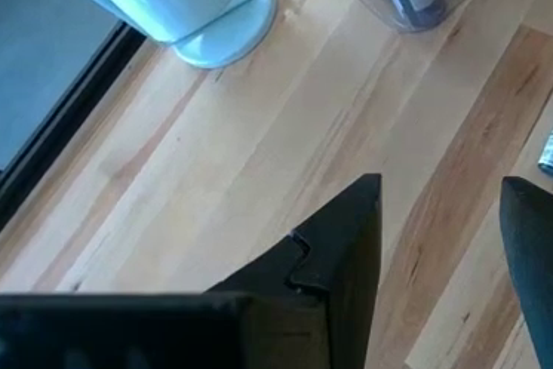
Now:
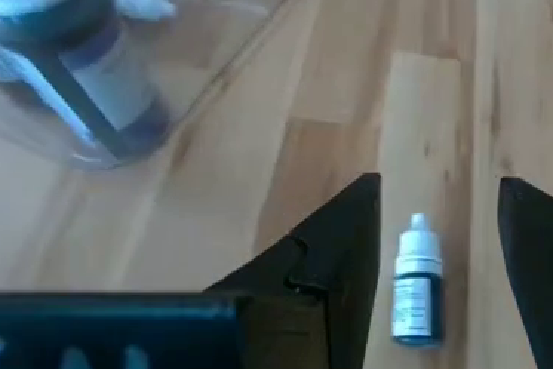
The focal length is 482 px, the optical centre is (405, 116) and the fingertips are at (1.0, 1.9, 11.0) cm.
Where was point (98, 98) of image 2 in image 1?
out of view
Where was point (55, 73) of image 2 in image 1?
out of view
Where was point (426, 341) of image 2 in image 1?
out of view
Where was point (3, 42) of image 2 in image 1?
out of view
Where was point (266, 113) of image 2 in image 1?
[504, 18]
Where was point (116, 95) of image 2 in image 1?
out of view
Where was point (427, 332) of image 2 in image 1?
out of view
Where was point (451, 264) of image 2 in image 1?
out of view
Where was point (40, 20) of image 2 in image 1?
out of view
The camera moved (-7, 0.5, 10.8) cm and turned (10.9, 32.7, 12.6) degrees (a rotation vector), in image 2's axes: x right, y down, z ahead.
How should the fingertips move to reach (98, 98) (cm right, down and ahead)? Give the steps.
In image 1: out of view, so can't triangulate
Depth by eye ≈ 17.9 cm
Right of the camera = (x - centre x) · depth / focal length = (98 - 405) · 17.9 / 482 = -11.4 cm
Down from the camera = (y - centre y) · depth / focal length = (98 - 116) · 17.9 / 482 = -0.7 cm
From the fingertips = (right, down, depth) - fingertips = (-11.4, -0.7, 17.9) - (1.0, 1.9, 11.0) = (-12.4, -2.6, 6.9) cm
Would closing now pinch that exact spot? no
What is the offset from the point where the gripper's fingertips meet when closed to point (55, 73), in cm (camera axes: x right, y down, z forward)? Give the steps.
In image 1: out of view, so can't triangulate
Depth by eye ≈ 16.0 cm
Right of the camera ≈ -11.8 cm
Down from the camera ≈ -1.5 cm
From the fingertips = (right, down, depth) - fingertips = (-11.8, -1.5, 16.0) - (1.0, 1.9, 11.0) = (-12.8, -3.4, 5.0) cm
Would closing now pinch that exact spot? no
